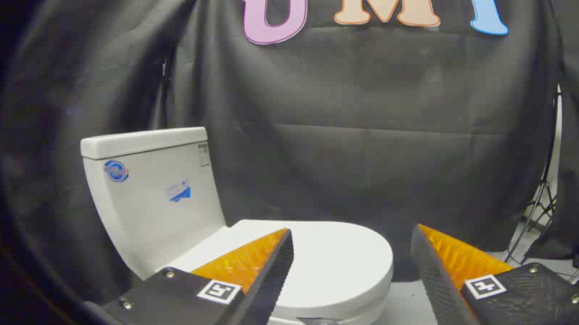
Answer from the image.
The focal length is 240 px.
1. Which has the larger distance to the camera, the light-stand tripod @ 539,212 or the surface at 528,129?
light-stand tripod @ 539,212
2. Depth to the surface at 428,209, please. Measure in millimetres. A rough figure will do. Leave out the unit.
659
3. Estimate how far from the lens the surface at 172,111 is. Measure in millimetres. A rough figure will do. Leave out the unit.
831
